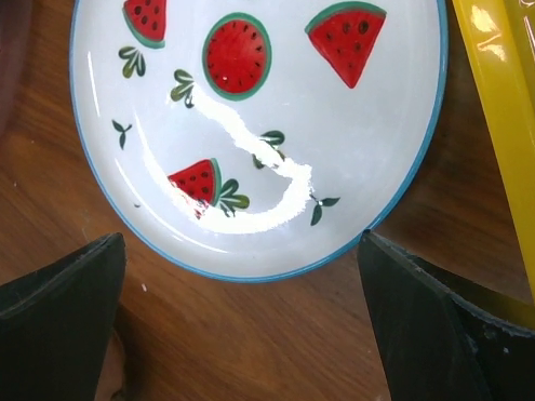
Give the lateral move that would center the gripper on the plate at pixel (258,67). Reply in plain English.

In the left-right direction, the plate at pixel (258,67) is displaced from the claw by 0.8 centimetres to the right.

How far away along the pointing direction is the plate at pixel (258,67) from the gripper fingertips? Reply in plain English.

The forward offset of the plate at pixel (258,67) from the gripper's fingertips along the tool axis is 9.6 centimetres.

